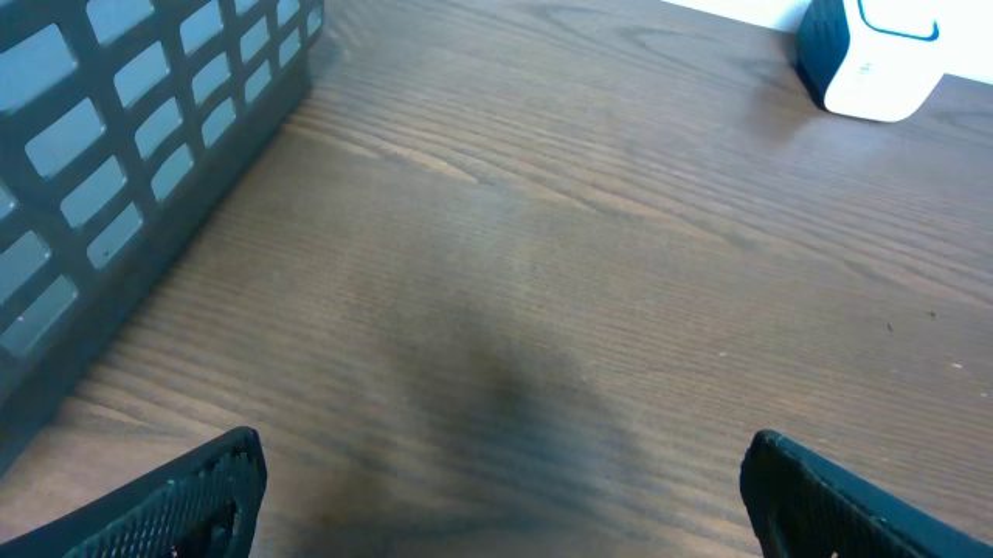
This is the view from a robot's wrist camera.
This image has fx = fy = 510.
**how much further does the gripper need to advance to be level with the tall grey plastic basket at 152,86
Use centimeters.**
11.3cm.

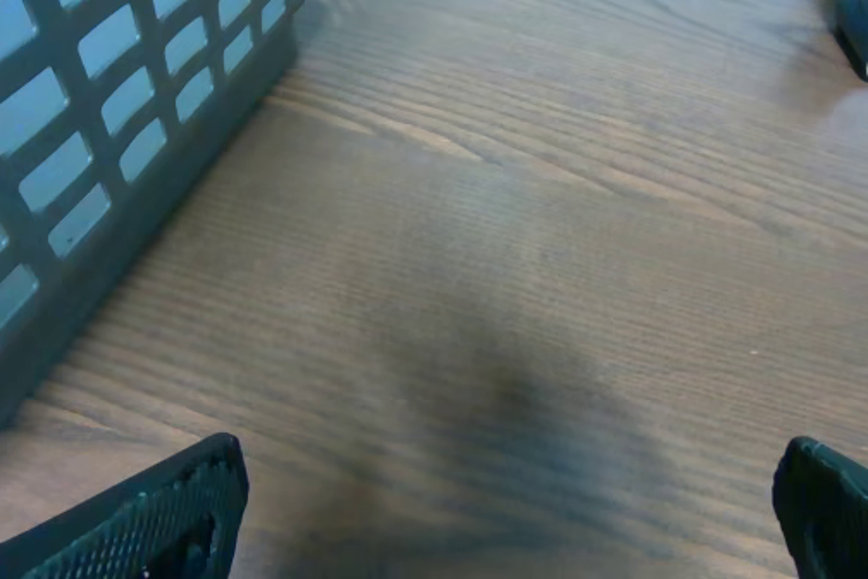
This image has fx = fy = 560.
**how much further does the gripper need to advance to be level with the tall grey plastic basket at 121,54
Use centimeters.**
11.2cm.

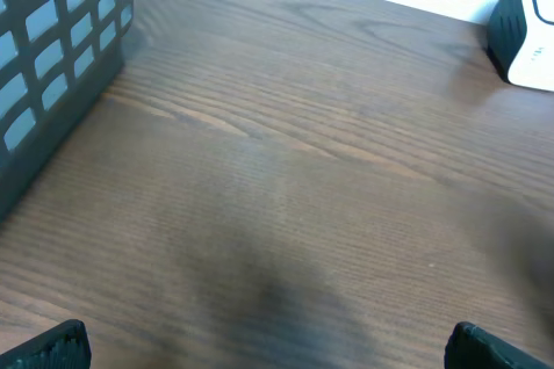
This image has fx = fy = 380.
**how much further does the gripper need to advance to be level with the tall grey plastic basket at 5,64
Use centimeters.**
11.3cm.

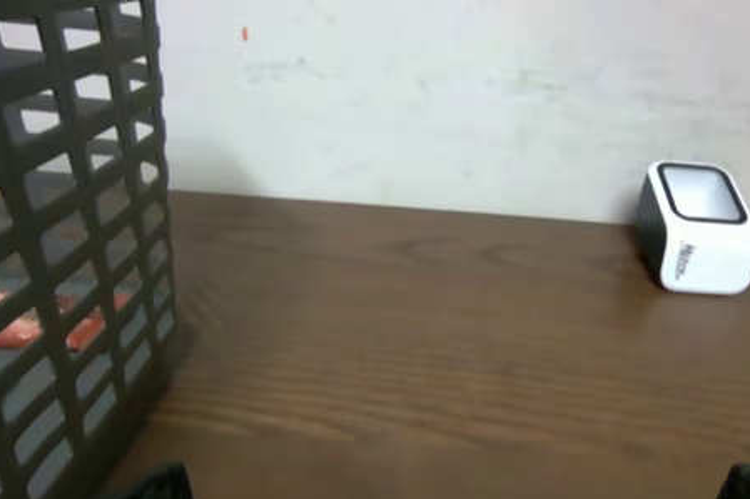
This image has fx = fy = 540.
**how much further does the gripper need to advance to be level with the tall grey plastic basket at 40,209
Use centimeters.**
11.6cm.

